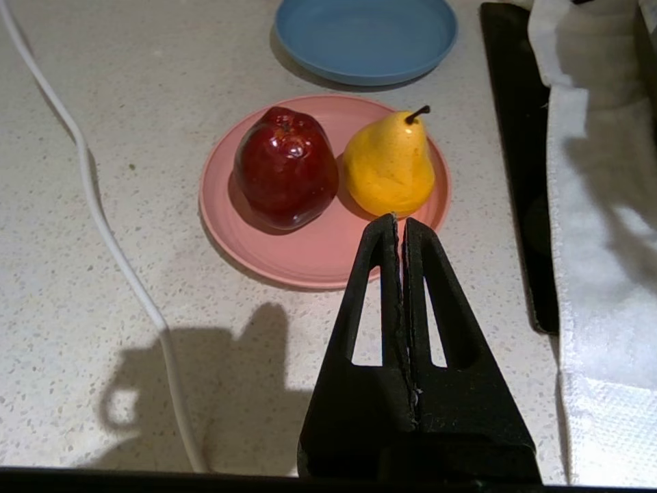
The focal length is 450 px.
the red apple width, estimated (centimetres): 7.6
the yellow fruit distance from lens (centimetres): 31.1
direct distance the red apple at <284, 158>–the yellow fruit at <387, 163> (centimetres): 7.2
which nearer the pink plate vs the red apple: red apple
